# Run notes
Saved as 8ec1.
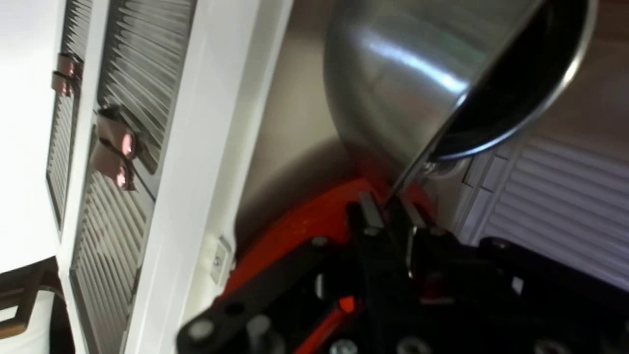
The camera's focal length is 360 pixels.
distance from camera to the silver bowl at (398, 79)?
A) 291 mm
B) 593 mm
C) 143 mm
C)
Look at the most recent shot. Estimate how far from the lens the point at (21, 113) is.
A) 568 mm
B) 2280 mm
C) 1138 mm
A)
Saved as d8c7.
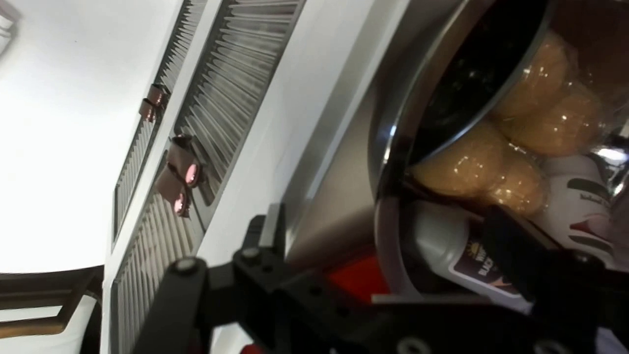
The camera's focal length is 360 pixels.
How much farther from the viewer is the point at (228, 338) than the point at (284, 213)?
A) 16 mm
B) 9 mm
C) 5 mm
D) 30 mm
D)
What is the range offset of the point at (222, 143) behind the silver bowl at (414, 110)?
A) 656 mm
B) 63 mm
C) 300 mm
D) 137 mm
D)
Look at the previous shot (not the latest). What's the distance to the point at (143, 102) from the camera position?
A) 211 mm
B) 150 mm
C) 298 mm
C)
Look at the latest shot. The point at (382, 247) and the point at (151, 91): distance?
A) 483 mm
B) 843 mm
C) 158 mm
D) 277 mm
A)
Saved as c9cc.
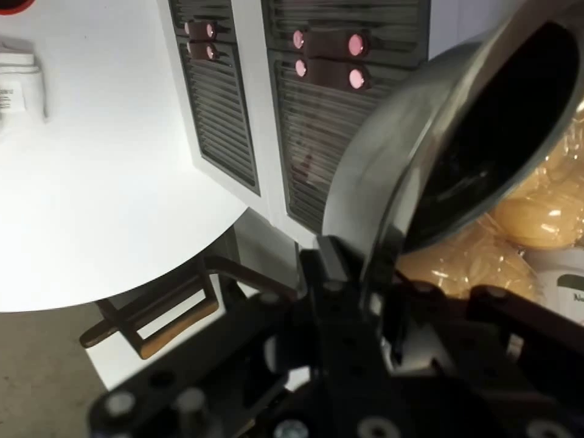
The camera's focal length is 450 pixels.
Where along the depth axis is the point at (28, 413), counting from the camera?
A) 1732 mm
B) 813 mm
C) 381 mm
A)
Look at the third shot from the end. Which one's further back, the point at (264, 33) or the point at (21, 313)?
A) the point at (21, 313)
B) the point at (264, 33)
A)
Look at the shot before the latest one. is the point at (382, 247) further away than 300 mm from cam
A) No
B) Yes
A)
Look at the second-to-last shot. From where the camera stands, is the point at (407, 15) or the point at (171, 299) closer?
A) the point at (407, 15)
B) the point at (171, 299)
B)
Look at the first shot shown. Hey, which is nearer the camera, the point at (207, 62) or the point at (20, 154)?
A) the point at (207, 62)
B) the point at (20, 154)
A)
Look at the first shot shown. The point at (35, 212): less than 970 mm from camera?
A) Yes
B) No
A)
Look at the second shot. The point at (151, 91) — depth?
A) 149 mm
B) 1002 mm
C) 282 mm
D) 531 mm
D)
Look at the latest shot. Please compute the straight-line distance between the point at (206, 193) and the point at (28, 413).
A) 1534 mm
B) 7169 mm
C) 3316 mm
A)
